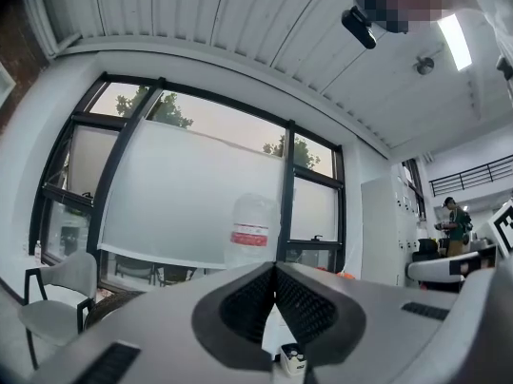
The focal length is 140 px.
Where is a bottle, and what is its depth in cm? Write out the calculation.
Pixel: (252, 238)
Opposite edges: (231, 229), (277, 236)
Apparent size = sqrt((277 - 231)^2 + (236 - 229)^2) = 47 px
Physical size ≈ 24.2 cm
Depth = focal length * physical size / apparent size = 140 * 24.2 / 47 = 72.1 cm
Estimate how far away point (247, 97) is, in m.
1.51
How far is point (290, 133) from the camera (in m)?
1.71
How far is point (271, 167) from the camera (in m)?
1.57
